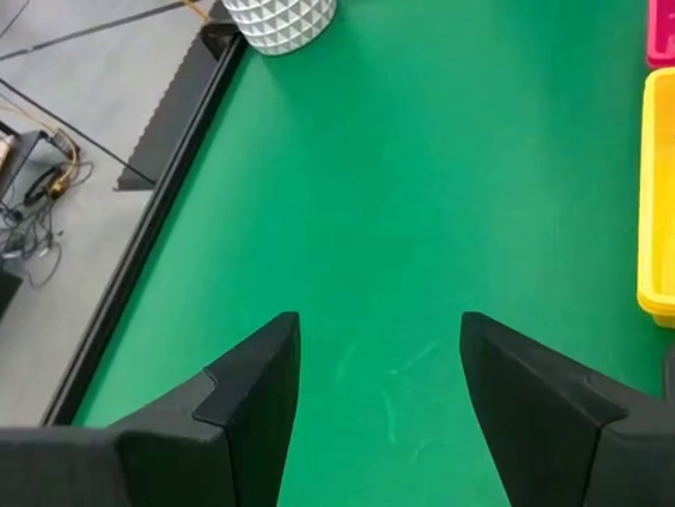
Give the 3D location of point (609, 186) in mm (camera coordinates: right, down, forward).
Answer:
(197, -48, 327)

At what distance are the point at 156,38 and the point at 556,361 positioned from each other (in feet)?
11.224

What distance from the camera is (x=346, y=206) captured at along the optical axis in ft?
1.397

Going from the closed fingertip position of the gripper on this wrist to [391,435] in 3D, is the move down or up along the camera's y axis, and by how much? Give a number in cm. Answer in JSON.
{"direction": "down", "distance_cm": 10.4}

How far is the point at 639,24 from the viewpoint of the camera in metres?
0.384

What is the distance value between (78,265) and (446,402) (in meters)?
2.099

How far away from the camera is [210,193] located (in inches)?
20.58

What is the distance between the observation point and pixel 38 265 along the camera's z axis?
2.144 metres

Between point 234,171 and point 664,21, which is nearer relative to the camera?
point 664,21

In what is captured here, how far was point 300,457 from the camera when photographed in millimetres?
329

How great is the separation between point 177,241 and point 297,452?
0.917 ft

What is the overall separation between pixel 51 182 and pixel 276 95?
2473 millimetres

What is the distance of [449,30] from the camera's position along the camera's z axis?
48.2cm

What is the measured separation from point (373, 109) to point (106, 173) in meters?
2.204

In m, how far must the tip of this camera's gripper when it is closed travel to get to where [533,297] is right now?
0.239

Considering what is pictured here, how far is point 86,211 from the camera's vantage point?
220.0 centimetres

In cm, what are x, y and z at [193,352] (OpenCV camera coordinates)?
(-13.3, 9.2, 42.0)

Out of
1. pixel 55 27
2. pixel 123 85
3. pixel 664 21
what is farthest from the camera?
pixel 55 27

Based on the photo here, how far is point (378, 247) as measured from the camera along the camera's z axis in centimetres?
38.8

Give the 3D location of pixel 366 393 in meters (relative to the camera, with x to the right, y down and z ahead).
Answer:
(0.021, 0.102, 0.332)

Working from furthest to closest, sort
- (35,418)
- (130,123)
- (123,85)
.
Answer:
(123,85) → (130,123) → (35,418)

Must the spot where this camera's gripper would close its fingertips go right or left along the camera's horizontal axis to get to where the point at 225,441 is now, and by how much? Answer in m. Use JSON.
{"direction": "left", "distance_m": 0.025}

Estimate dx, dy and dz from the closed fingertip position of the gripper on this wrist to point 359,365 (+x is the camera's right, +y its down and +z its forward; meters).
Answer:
(0.006, 0.065, 0.235)

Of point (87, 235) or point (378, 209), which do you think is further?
point (87, 235)

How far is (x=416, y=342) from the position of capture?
334mm

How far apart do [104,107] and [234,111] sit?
267.0cm
